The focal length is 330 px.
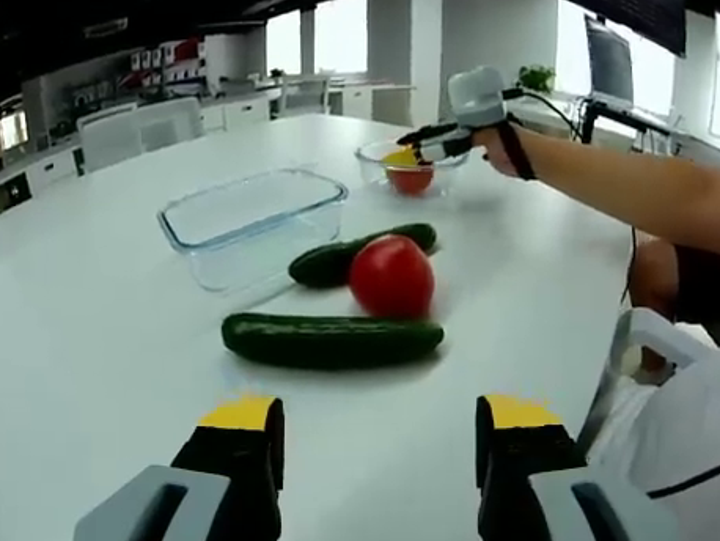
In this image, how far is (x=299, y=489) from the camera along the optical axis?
0.154 metres

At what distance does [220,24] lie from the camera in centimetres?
494.6

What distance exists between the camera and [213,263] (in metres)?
0.279

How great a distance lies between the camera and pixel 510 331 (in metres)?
0.251

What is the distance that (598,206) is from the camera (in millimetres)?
329

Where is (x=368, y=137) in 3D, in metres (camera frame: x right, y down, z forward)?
(0.021, -0.354, 0.840)

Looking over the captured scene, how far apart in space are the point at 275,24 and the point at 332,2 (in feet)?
4.968

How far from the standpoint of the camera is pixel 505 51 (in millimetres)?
3572

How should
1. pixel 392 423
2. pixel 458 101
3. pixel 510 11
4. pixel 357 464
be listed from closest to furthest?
1. pixel 357 464
2. pixel 392 423
3. pixel 458 101
4. pixel 510 11

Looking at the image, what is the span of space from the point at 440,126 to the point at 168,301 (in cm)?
42.6

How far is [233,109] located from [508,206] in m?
2.356

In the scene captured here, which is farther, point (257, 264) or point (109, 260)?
point (109, 260)

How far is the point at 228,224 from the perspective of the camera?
1.287 feet

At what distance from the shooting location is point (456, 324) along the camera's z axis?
26.2cm

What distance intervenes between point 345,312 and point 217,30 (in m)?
7.579

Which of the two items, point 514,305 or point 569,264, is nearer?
point 514,305

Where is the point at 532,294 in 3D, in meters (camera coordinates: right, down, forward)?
(0.163, 0.026, 0.286)
